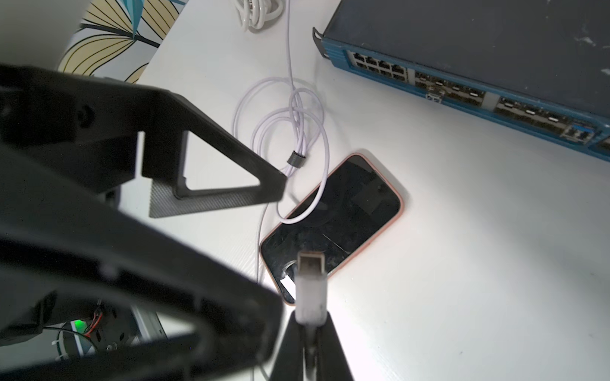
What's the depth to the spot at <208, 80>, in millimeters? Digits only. 381
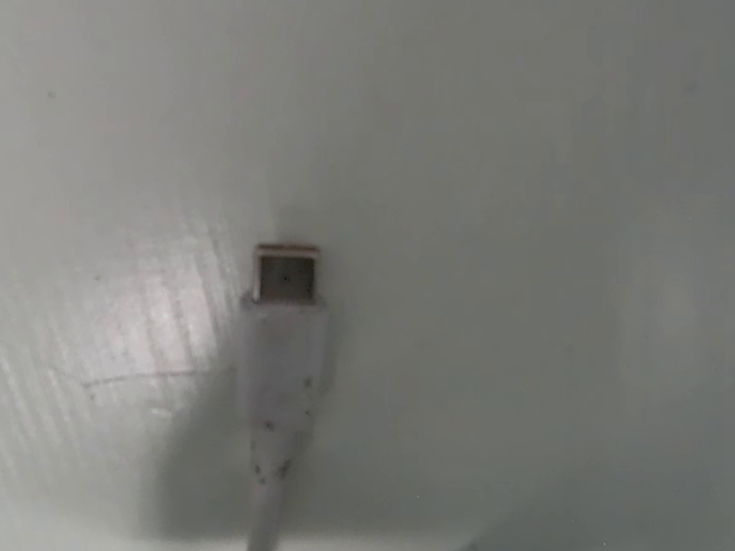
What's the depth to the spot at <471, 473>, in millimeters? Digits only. 92
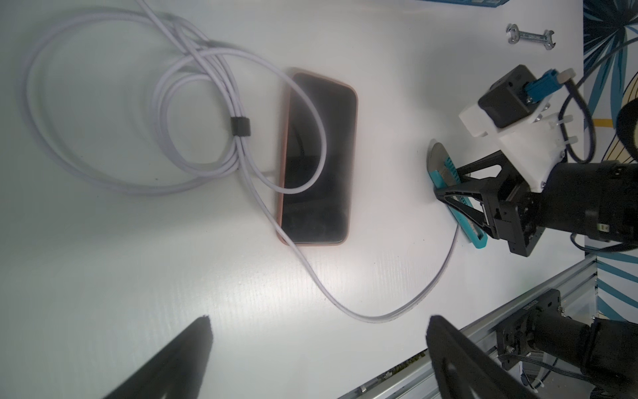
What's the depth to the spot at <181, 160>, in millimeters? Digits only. 167
